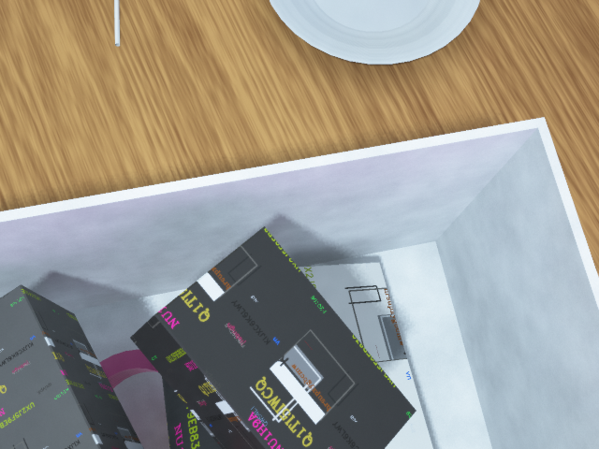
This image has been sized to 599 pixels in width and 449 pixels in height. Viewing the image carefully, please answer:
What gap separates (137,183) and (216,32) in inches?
6.15

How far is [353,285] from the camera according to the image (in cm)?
49.6

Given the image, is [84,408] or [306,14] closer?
[84,408]

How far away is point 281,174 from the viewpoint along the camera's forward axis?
0.339 metres

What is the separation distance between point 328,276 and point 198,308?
0.640ft

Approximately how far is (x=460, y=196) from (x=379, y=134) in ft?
0.515

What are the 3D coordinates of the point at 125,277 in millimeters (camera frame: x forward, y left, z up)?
(465, 118, -36)

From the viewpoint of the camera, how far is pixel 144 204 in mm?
339

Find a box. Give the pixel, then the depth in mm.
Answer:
(270, 359), 317 mm

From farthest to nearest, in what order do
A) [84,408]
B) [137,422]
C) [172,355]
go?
[137,422], [84,408], [172,355]

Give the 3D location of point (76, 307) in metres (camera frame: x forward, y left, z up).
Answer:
(0.518, 0.169, -0.063)

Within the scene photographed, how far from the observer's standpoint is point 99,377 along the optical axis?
0.395 m

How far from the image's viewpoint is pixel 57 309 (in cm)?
40.1

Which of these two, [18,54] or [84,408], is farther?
[18,54]

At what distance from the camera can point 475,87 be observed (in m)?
0.605

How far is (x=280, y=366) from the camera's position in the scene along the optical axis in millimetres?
317

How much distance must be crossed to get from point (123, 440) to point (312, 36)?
0.372 m

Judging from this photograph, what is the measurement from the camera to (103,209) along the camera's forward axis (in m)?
0.334
